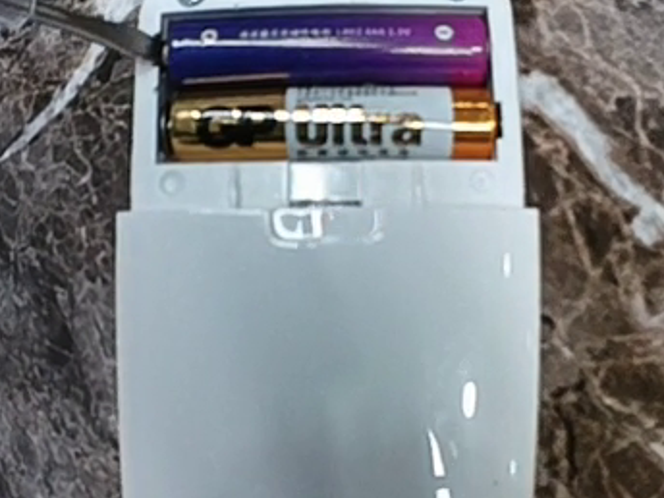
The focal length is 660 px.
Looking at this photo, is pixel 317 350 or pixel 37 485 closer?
pixel 317 350

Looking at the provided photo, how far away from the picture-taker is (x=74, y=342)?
0.13 meters

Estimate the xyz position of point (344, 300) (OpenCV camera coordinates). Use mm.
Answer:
(2, 6, 81)

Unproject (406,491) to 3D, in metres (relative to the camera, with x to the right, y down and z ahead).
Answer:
(0.009, 0.030, 0.078)

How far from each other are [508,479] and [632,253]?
3.7 cm

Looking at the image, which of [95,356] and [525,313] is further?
[95,356]

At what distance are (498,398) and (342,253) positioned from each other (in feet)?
0.09

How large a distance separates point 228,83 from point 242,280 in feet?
0.09

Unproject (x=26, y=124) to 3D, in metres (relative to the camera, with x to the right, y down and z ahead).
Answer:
(-0.070, -0.029, 0.139)

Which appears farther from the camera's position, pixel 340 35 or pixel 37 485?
pixel 37 485

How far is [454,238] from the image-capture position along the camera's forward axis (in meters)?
0.08

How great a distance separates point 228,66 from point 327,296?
1.30 inches

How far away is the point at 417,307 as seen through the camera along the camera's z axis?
0.08m

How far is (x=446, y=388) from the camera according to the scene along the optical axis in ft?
0.26

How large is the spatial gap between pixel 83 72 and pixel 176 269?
0.236ft

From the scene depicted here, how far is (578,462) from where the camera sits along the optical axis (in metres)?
0.09

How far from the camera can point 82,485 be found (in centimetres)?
13.2

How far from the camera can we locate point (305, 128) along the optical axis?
84mm

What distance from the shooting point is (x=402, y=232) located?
0.266 feet

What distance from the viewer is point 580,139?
9.2cm

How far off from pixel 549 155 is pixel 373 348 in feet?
0.13
